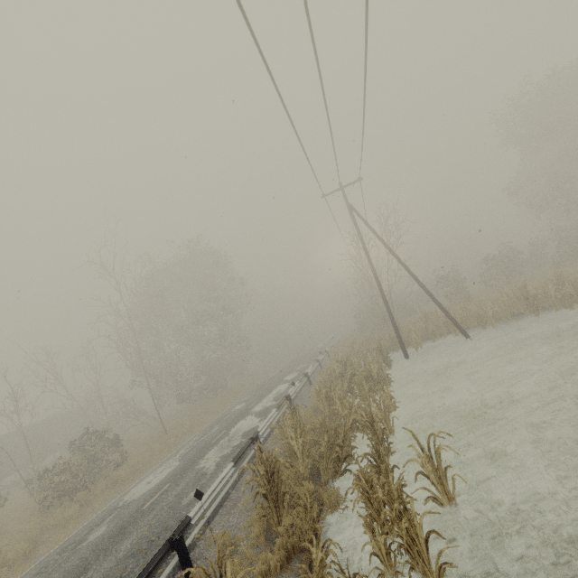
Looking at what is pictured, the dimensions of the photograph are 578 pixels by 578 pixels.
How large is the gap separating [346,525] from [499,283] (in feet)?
107

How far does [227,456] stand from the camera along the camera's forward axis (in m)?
12.8

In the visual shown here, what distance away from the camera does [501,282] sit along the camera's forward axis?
1199 inches

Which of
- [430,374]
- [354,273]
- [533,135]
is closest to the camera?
[430,374]

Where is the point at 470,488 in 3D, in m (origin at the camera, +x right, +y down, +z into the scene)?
(4.24, 4.64, 6.73)

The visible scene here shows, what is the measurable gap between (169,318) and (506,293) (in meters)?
29.6

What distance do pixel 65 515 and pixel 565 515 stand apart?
18590mm

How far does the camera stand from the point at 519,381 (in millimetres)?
10477

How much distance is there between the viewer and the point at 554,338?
12.7 m

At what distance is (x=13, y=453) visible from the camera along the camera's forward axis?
93.4ft

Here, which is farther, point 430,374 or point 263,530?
point 430,374

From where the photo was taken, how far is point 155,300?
29.4 m

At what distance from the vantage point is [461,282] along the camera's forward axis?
3064cm

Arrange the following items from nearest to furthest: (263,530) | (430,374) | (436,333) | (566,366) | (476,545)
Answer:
(476,545)
(263,530)
(566,366)
(430,374)
(436,333)

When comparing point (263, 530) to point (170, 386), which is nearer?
point (263, 530)

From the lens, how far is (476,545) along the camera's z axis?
211 inches

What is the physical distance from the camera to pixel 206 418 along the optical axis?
25.0 metres

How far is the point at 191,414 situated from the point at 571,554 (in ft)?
92.9

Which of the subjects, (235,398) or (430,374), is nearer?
(430,374)
